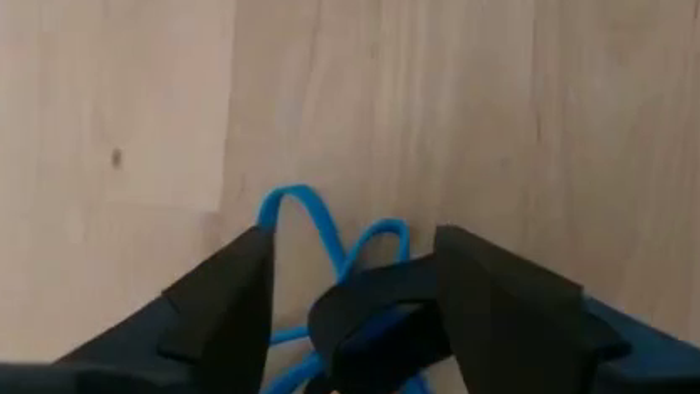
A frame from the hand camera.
How much distance separates the camera from the surface at [422, 207] in centimetres? Just the number.
Answer:
16.8
Guess how far the surface at [689, 227] is from the lens. In centimetres, please. Just the number.
Answer:
16.4
Give me the depth of the surface at [249, 15]. In centimetres, please. Just the number.
Answer:
16.9
